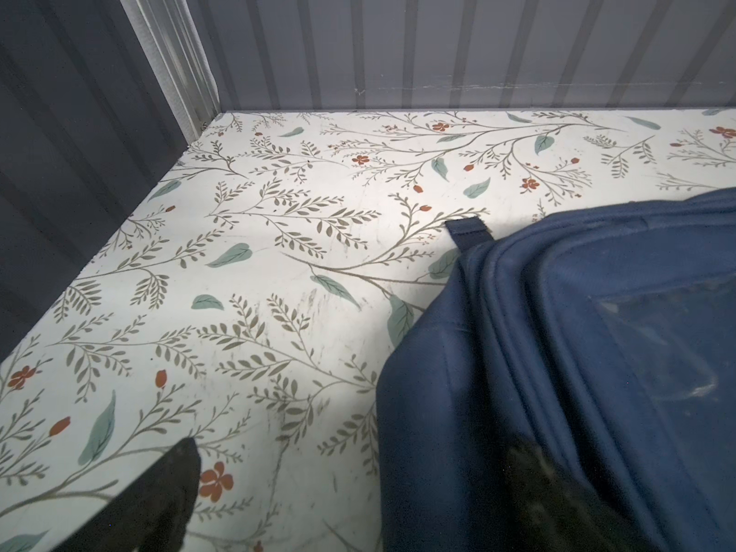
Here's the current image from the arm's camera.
Input: Which of these two is further from the camera: the point at (156,89), the point at (372,252)?
Output: The point at (156,89).
Input: From the viewpoint of this shot, is the point at (181,334) under 2.9 in away?
Output: No.
Input: which one is more distant the point at (240,421) or the point at (618,433)
Output: The point at (240,421).
Input: What distance is the point at (1,427) from the camera at?
Output: 5.9 in.
Input: Compute the depth of the point at (23,293) in camera coordinates.
Output: 8.9 in.
Input: how far is the point at (240,421) from the point at (372,252) in real life
Output: 4.9 in.
Input: Please compute the straight-line distance between the point at (23,293) and the point at (1,427).
Output: 4.9 in.
